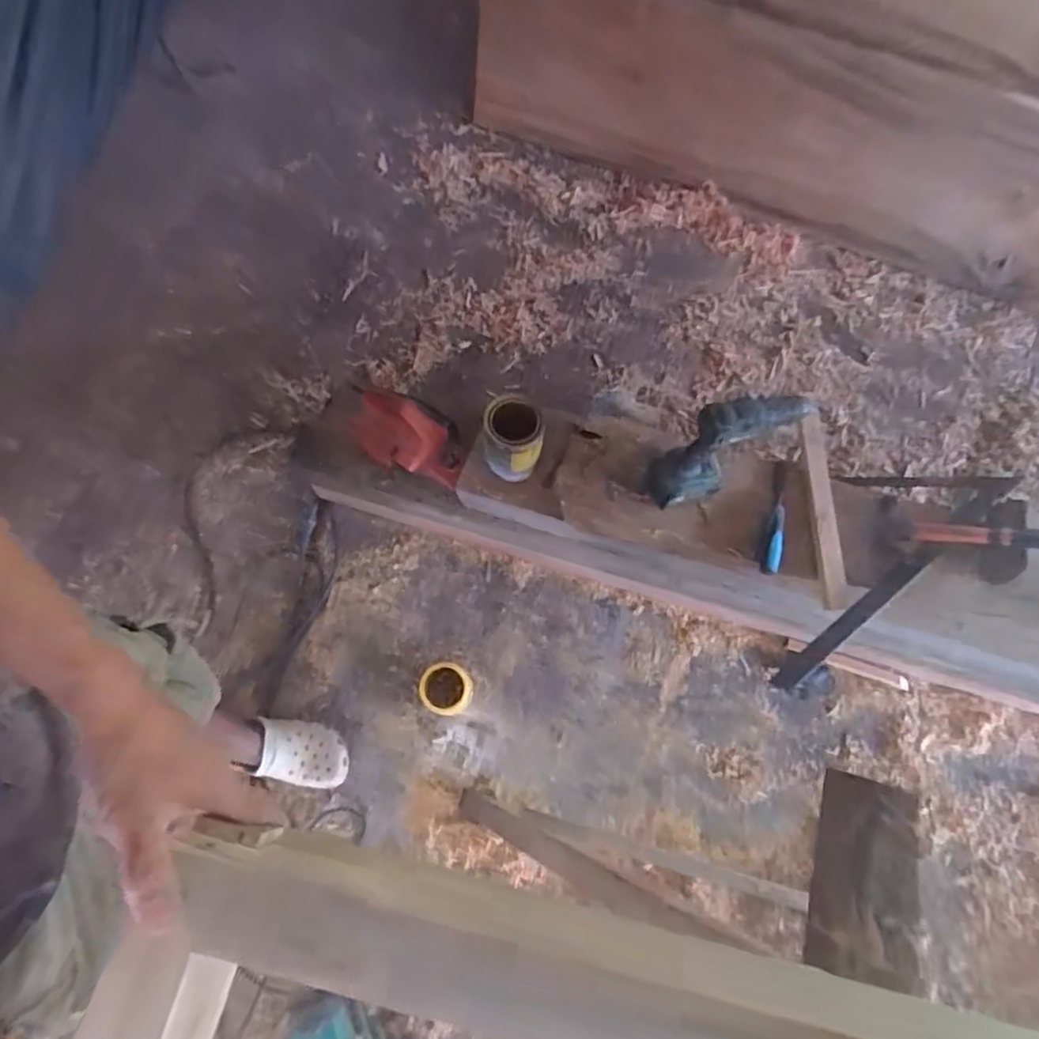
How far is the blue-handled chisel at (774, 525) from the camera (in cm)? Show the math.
Edges: (785, 462), (769, 575)
Actual size ~ 19.9 cm
Apparent size = sqrt((785 - 769)**2 + (575 - 462)**2) = 114 px
Focal length ~ 620 px
Distance = focal length * actual size / apparent size = 620 * 19.9 / 114 = 108.2 cm
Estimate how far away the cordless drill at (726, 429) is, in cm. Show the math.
Edges: (659, 507), (798, 395)
Actual size ~ 28.3 cm
Apparent size = sqrt((798 - 659)**2 + (507 - 395)**2) = 179 px
Distance = focal length * actual size / apparent size = 620 * 28.3 / 179 = 98.0 cm
